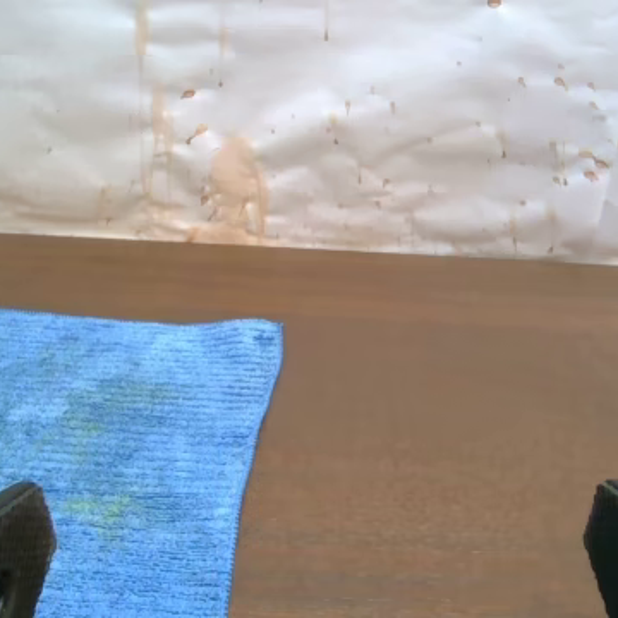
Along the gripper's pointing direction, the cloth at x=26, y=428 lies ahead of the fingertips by 19.7 centimeters.
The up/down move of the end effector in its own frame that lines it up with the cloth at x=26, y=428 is 14.8 centimeters down.
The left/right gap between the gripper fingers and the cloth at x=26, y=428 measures 18.9 centimeters to the left.
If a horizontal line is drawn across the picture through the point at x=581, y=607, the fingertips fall above it.
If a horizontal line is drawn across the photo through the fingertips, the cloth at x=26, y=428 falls above it.
